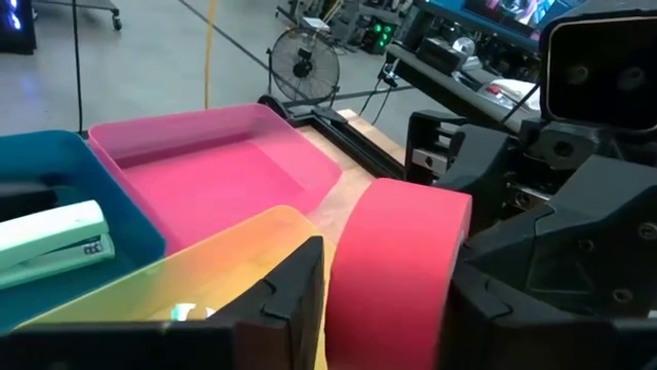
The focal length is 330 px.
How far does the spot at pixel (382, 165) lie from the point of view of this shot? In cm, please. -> 64.9 centimeters
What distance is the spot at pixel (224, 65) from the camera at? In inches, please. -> 105.2 inches
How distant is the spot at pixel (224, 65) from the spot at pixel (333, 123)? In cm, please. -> 230.3 centimeters
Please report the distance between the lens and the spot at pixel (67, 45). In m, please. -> 2.017 meters
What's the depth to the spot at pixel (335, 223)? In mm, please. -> 491 millimeters
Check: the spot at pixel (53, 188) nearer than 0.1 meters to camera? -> nope
